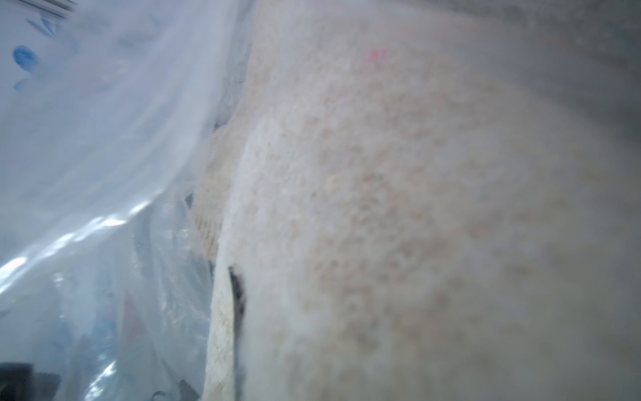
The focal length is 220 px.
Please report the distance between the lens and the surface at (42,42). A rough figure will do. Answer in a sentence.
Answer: The camera is separated from the surface at (42,42) by 45 cm.
